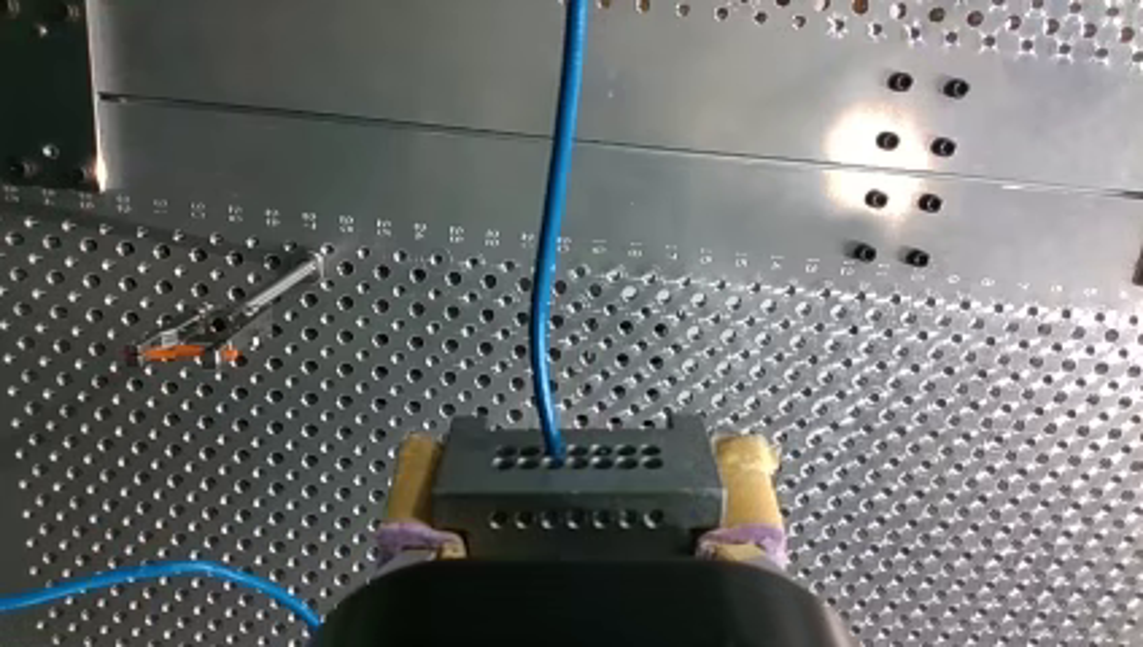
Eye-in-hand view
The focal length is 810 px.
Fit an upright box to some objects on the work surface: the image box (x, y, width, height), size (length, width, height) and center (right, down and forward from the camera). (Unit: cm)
1. metal tool with orange tip: [124, 253, 202, 116]; [5.8, 1.9, 16.2]; [-13.4, -1.4, 37.5] cm

